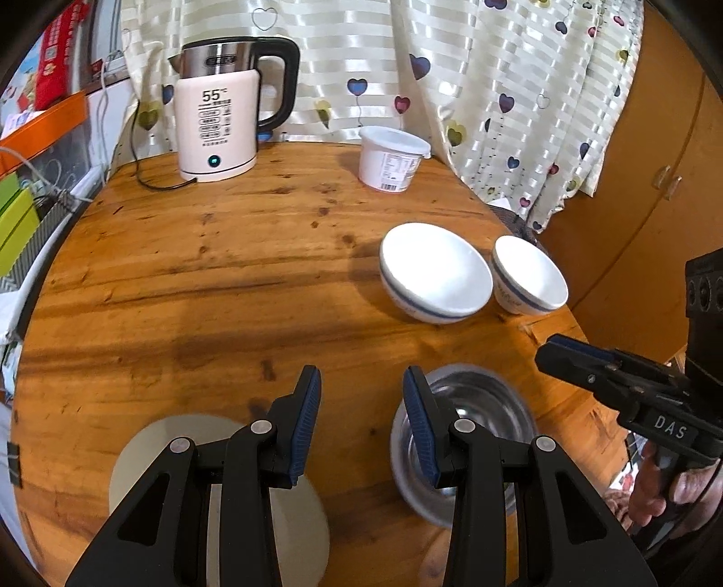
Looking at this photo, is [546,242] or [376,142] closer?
[376,142]

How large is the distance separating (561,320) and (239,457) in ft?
1.389

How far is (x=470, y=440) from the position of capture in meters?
0.069

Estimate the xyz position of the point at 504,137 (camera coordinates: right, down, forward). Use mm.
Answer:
(467, -530, 685)

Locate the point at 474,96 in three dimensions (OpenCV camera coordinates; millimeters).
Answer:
(285, -510, 502)

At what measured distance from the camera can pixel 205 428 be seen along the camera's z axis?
0.145 m

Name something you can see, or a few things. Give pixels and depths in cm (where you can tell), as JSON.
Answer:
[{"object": "steel bowl", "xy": [490, 407], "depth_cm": 20.8}, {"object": "heart-print curtain", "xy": [497, 68]}, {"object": "white lidded tub", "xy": [391, 158], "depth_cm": 37.5}, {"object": "pink electric kettle", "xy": [217, 118], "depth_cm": 29.7}, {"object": "wooden cabinet", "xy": [655, 181]}]

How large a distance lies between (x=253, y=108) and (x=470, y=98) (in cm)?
52.0

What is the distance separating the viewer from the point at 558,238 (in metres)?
0.855

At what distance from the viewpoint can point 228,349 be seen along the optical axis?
216mm

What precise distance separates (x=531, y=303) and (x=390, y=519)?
244mm

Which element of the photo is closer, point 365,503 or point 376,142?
point 365,503

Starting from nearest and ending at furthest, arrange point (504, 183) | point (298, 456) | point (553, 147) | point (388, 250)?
1. point (298, 456)
2. point (388, 250)
3. point (553, 147)
4. point (504, 183)

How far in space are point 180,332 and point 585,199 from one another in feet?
3.841

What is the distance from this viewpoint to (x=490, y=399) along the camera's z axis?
0.208 meters

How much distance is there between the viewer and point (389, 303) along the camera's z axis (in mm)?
283

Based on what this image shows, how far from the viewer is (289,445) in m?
0.073

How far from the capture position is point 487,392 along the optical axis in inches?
8.18
